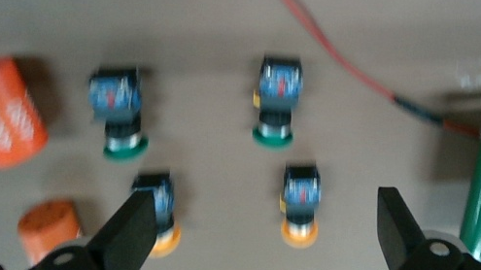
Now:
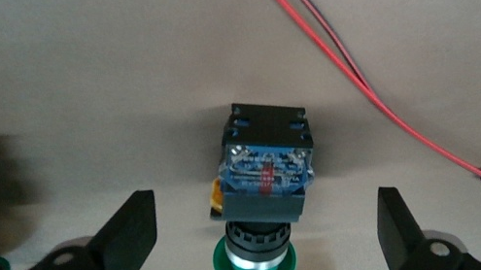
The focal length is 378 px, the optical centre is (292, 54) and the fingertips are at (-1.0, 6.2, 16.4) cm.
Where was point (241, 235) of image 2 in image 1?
[268, 116]
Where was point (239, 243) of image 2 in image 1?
[267, 121]
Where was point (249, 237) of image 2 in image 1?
[271, 117]
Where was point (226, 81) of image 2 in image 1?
[261, 41]
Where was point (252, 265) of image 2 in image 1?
[273, 132]
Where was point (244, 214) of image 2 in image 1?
[270, 105]
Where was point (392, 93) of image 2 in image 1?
[343, 50]
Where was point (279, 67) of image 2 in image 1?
[287, 35]
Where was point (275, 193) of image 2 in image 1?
[285, 96]
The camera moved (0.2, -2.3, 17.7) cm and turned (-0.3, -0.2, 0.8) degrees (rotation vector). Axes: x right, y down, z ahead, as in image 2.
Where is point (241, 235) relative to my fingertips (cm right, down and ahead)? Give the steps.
Same point in image 1: (268, 116)
Lens distortion: small
With the camera's turn undone = (268, 116) rotated by (0.3, 0.2, -0.8) degrees = (270, 114)
Disparity in y = 114 - 235 = -121 px
Pixels from centre = 114 - 54 = 60 px
Depth = (focal length * move down - pixels from centre * move ahead) / disparity = (378 * (-2.3) - 60 * 17.7) / (-121) = (-869.4 - 1062) / (-121) = -1931.4 / (-121) = 16.0 cm
Right of the camera = (x - centre x) * depth / focal length = (241 - 292) * 16.0 / 378 = -2.2 cm
Down from the camera = (y - centre y) * depth / focal length = (235 - 54) * 16.0 / 378 = 7.7 cm
From the fingertips = (right, down, depth) - fingertips = (-2.2, 7.7, 16.0) - (-1.0, 6.2, 16.4) = (-1.2, 1.5, -0.4) cm
Between the fingers? maybe
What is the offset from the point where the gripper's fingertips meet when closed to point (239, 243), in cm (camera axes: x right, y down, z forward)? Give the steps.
Same point in image 1: (267, 121)
Lens distortion: small
With the camera's turn undone = (267, 121) rotated by (0.3, 0.2, -0.8) degrees = (269, 119)
Disparity in y = 119 - 243 = -124 px
Pixels from centre = 119 - 54 = 65 px
Depth = (focal length * move down - pixels from centre * move ahead) / disparity = (378 * (-2.3) - 65 * 17.7) / (-124) = (-869.4 - 1150.5) / (-124) = -2019.9 / (-124) = 16.3 cm
Right of the camera = (x - centre x) * depth / focal length = (239 - 292) * 16.3 / 378 = -2.3 cm
Down from the camera = (y - centre y) * depth / focal length = (243 - 54) * 16.3 / 378 = 8.2 cm
From the fingertips = (right, down, depth) - fingertips = (-2.3, 8.2, 16.3) - (-1.0, 6.2, 16.4) = (-1.3, 2.0, -0.1) cm
Between the fingers? no
